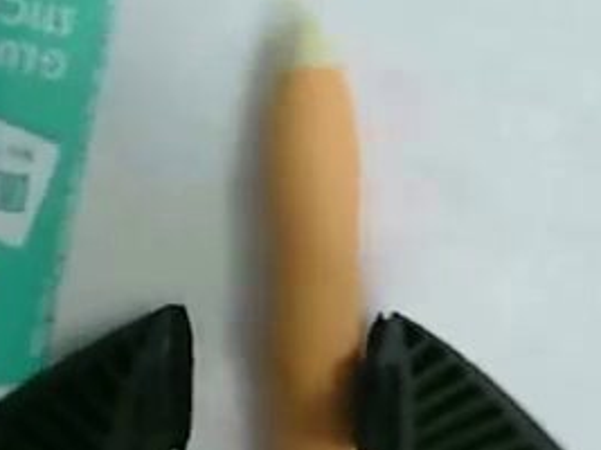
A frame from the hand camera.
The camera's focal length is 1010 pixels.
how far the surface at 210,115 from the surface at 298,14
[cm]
1.9 cm
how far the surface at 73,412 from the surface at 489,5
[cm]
8.3 cm
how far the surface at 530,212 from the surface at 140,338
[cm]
6.4 cm
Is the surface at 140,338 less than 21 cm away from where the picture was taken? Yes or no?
yes
